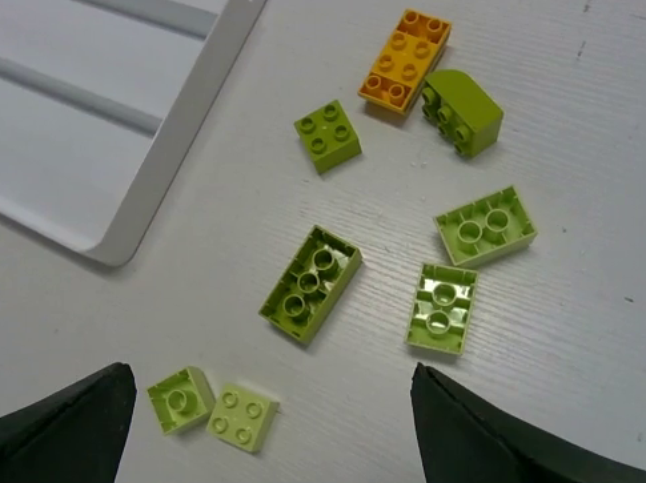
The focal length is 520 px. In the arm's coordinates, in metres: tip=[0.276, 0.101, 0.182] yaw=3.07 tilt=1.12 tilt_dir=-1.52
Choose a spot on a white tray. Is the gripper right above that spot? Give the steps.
White tray: pixel (56, 105)
Where the gripper would land: (352, 407)
Error right in the image ≈ -0.224 m
Error up in the image ≈ 0.232 m
Image right, in the arm's axes = (cos(yaw), sin(yaw)) = (cos(3.07), sin(3.07)) = (-0.997, 0.072)
Image up, in the arm's axes = (-sin(yaw), cos(yaw)) = (-0.072, -0.997)
Move = error right × image right + error up × image up = -0.224 × (-0.997, 0.072) + 0.232 × (-0.072, -0.997) = (0.207, -0.247) m
Target = tip + move = (0.276, 0.101) + (0.207, -0.247) = (0.483, -0.146) m
Distance to move = √(0.207² + (-0.247)²) = 0.322 m
Lined up (within 0.02 m)? 0.322 ≥ 0.02, so no
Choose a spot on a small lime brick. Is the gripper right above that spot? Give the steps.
Small lime brick: pixel (183, 398)
Where the gripper would land: (352, 407)
Error right in the image ≈ -0.105 m
Error up in the image ≈ 0.006 m
Image right, in the arm's axes = (cos(yaw), sin(yaw)) = (cos(3.07), sin(3.07)) = (-0.997, 0.072)
Image up, in the arm's axes = (-sin(yaw), cos(yaw)) = (-0.072, -0.997)
Move = error right × image right + error up × image up = -0.105 × (-0.997, 0.072) + 0.006 × (-0.072, -0.997) = (0.104, -0.014) m
Target = tip + move = (0.276, 0.101) + (0.104, -0.014) = (0.380, 0.087) m
Distance to move = √(0.104² + (-0.014)²) = 0.105 m
Lined up (within 0.02 m)? 0.105 ≥ 0.02, so no
